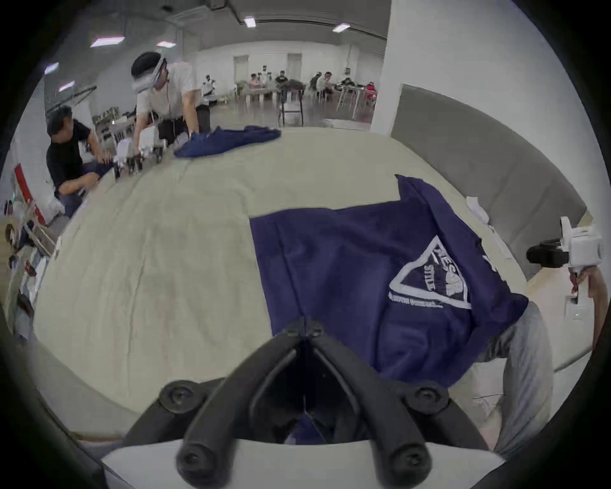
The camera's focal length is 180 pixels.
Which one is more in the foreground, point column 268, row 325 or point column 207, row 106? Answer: point column 268, row 325
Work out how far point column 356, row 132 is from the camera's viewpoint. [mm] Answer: 911
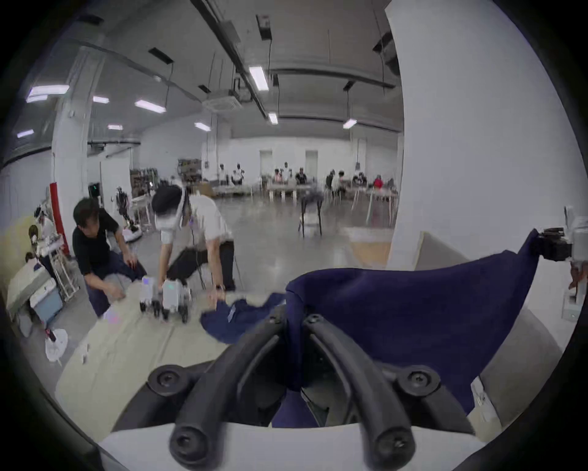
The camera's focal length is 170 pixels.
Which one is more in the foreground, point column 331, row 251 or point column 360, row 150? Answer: point column 331, row 251
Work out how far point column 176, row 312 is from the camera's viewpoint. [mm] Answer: 711
